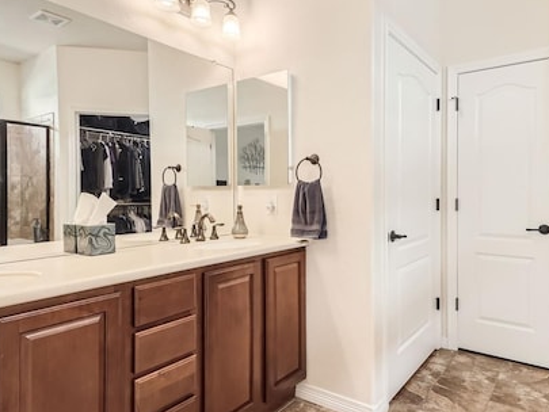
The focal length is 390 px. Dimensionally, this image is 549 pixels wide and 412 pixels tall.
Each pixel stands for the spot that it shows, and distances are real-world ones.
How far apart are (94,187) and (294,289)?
116cm

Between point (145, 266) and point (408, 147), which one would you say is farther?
point (408, 147)

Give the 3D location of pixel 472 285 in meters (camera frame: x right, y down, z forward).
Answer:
(1.48, 0.59, 2.82)

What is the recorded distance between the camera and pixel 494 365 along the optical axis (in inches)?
104

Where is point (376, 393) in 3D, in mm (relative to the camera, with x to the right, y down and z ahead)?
(549, 997, 2083)

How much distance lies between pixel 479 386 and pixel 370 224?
51.6 inches

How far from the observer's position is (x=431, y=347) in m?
2.88

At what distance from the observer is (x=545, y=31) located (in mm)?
2449

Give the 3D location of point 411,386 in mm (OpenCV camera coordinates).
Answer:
(861, 1125, 2416)

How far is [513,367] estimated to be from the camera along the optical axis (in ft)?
8.47

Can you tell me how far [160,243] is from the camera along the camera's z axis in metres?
2.25

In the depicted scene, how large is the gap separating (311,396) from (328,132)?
1524 millimetres

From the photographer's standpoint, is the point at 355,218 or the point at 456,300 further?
the point at 456,300

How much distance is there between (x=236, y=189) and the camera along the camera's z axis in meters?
2.64

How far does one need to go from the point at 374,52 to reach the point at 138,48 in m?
1.24

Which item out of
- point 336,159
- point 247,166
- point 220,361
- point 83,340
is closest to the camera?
point 83,340

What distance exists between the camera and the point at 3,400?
1.19 m

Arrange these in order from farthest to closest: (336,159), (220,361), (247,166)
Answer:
1. (247,166)
2. (336,159)
3. (220,361)

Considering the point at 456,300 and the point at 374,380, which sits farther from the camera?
the point at 456,300

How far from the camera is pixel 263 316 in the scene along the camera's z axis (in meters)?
2.04

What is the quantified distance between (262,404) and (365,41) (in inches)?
77.1

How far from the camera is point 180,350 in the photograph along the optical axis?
163 cm

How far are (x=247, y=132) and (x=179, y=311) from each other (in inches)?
52.1
